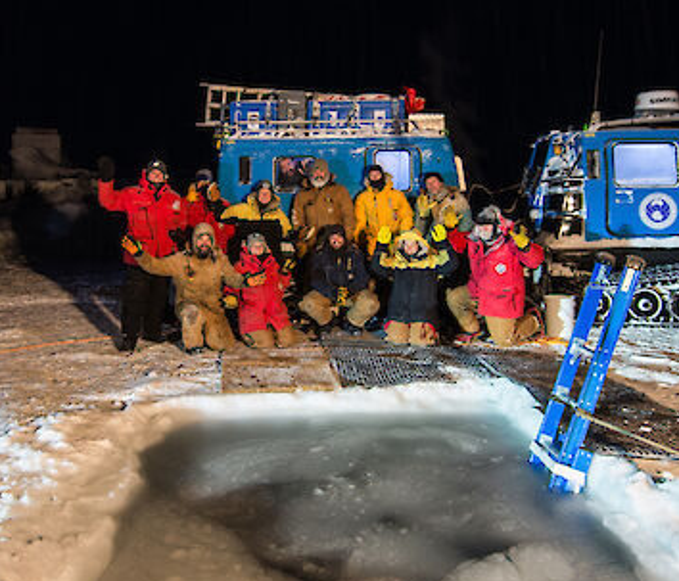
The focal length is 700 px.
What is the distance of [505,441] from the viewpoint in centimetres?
478

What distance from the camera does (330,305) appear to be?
7649 mm

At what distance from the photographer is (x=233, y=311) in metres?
8.40

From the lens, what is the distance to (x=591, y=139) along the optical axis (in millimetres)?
8329

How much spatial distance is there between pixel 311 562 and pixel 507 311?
4432 mm

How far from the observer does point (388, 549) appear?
11.1 ft

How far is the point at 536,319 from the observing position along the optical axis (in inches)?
297

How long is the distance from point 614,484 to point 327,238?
4.33 meters

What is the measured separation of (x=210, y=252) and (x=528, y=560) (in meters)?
4.58

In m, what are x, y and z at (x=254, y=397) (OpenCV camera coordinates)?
(-0.67, 0.83, 5.33)

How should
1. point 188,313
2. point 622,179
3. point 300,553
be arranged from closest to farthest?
point 300,553
point 188,313
point 622,179

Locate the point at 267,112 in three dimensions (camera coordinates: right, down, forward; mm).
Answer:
(-1013, -2467, 9634)

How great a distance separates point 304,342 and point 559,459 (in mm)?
3604

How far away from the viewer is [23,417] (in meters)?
4.70

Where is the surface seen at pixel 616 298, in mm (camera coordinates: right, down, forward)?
(1410, 42, 3758)

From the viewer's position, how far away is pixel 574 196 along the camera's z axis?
8.32 metres

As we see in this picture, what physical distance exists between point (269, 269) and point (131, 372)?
73.0 inches

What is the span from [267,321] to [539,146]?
442cm

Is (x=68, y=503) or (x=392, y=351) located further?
(x=392, y=351)

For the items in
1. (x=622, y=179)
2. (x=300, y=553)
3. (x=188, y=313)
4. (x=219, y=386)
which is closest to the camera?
(x=300, y=553)

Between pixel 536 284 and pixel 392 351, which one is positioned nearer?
pixel 392 351

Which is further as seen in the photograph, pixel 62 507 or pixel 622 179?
pixel 622 179

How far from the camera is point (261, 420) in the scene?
16.8 feet
